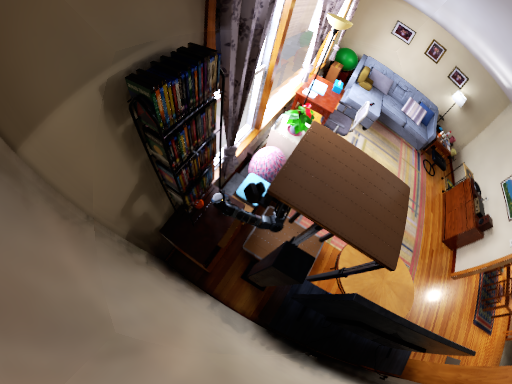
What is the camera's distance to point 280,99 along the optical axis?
261.5 centimetres

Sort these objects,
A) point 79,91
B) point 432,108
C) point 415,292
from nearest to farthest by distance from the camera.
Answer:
point 79,91
point 415,292
point 432,108

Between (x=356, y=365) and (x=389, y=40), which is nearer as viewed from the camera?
(x=356, y=365)

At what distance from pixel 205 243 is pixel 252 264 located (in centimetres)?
82.8

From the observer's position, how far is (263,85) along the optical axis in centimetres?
175.9

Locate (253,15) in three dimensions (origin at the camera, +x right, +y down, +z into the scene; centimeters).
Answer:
(-1.2, -81.6, 71.8)

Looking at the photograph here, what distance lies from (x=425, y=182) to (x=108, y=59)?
186.11 inches

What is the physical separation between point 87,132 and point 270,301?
1.965 metres

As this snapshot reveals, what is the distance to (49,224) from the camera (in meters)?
0.259

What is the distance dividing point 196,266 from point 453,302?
14.293ft

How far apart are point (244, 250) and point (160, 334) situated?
1.930m

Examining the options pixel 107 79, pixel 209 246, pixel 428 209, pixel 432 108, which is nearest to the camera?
pixel 107 79

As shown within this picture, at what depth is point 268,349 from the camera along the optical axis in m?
0.714

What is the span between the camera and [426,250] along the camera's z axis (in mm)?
2514

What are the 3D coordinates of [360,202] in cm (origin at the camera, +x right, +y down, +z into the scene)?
(52.2, 5.2, 94.8)

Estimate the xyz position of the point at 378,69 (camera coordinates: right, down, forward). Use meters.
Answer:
(2.582, -2.582, 3.315)

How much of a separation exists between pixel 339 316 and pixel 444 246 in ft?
10.842

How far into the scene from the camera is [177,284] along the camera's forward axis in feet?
3.405

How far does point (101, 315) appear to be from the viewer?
18.4 cm

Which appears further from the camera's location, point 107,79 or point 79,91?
point 107,79

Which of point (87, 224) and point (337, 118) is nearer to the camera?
point (87, 224)

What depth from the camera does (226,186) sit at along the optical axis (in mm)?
2149

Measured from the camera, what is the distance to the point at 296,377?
43.3cm
